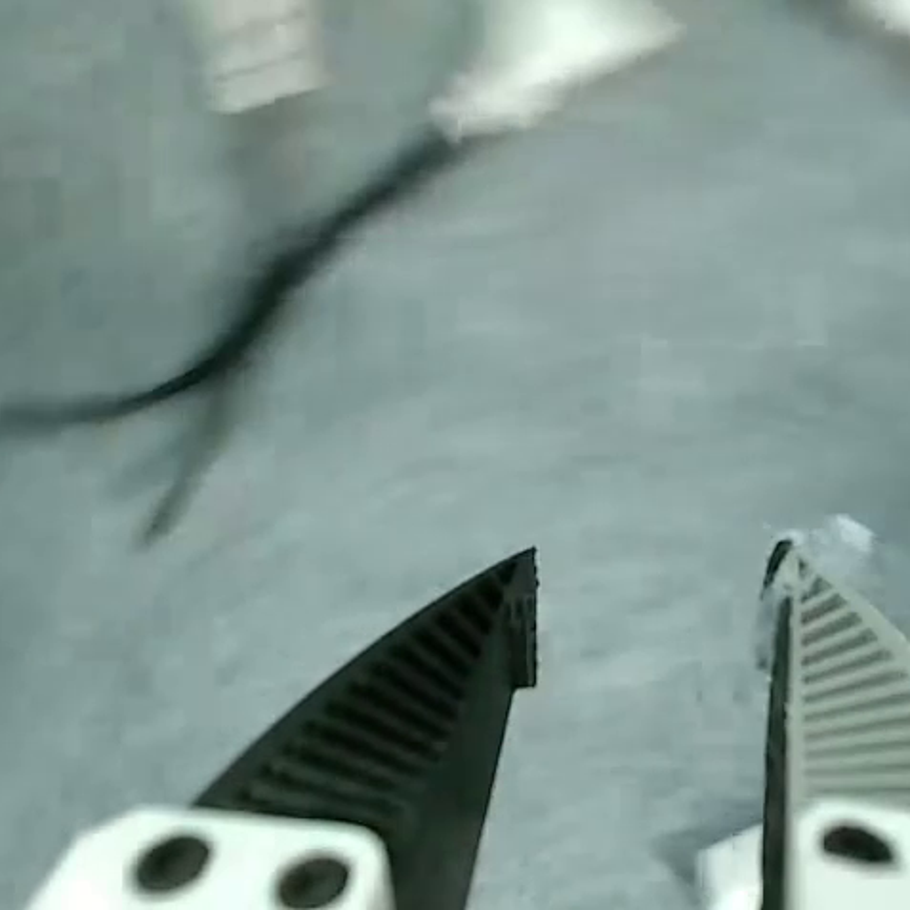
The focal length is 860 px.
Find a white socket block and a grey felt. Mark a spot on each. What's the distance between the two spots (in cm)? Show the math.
White socket block: at (260, 41), depth ≈ 18.2 cm
Grey felt: at (777, 289), depth ≈ 19.2 cm
Gap in the image plane ≈ 12.2 cm
Depth gap = 19.2 - 18.2 = 1.0 cm
Distance = √(gap in the image plane² + depth gap²) = √(12.2² + 1.0²) = 12.2 cm
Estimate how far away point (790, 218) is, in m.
0.188
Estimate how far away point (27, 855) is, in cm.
25.0
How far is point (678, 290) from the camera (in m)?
0.193
